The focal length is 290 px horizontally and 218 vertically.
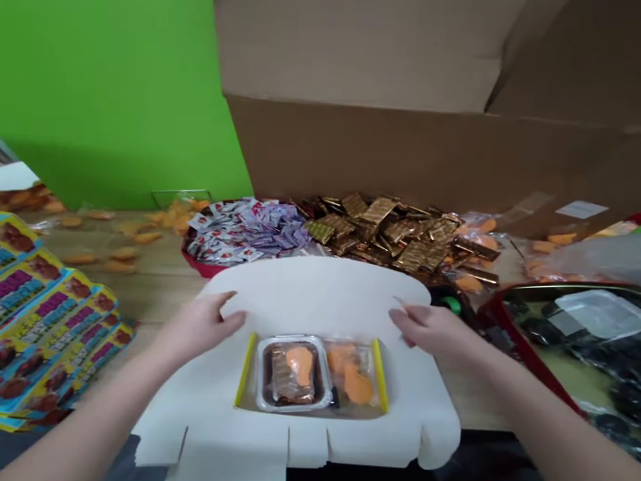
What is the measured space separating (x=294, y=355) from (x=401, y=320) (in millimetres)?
178

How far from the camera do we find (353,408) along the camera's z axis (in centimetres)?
35.2

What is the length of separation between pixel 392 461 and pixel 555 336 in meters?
0.397

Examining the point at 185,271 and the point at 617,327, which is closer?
the point at 617,327

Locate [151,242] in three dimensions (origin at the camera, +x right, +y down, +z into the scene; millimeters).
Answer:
(-407, 8, 684)

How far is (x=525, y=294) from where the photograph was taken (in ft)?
3.735

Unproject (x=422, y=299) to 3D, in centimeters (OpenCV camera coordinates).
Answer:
(11.2, 8.7, 31.6)

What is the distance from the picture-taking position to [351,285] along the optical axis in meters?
0.423

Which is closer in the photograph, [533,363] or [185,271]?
[533,363]

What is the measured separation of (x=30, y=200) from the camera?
75.4 cm

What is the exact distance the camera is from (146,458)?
1.000 ft

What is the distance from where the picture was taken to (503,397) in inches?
9.98

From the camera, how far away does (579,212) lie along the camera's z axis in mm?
676

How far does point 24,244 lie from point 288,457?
0.443 m

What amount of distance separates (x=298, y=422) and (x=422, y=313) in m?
0.257

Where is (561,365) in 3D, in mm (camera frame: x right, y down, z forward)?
(411, 284, 479)

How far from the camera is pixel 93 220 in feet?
2.418

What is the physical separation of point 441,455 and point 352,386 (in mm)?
155

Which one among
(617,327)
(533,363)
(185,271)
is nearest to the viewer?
(533,363)

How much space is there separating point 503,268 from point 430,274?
0.630ft

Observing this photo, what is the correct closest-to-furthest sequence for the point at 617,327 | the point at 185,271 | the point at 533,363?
the point at 533,363, the point at 617,327, the point at 185,271

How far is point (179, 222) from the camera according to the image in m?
0.705
